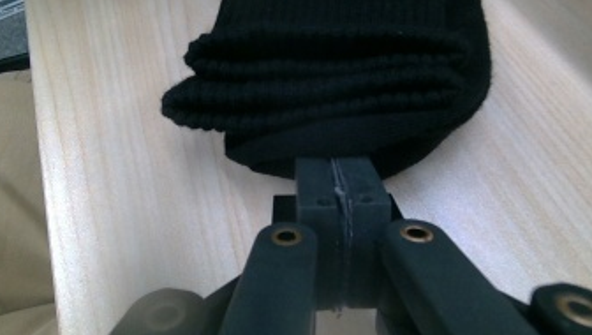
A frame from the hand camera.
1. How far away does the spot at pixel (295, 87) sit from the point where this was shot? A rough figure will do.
9 centimetres.
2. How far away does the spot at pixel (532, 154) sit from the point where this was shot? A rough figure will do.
11 centimetres.
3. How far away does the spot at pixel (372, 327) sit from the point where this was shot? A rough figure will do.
10 centimetres.
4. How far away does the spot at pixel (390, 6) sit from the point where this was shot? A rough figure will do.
10 centimetres.
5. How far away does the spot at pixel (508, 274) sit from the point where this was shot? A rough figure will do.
10 centimetres.
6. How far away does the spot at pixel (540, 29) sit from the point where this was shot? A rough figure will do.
13 centimetres.
